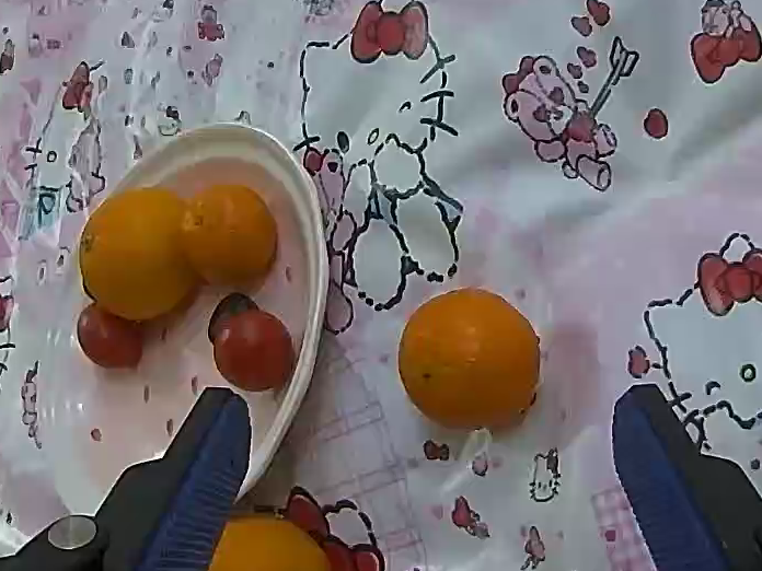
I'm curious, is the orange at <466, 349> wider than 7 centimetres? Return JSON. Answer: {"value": false}
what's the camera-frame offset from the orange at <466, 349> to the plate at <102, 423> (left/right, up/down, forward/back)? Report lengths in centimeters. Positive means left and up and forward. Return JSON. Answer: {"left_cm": 17.5, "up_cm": -6.5, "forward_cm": 11.2}
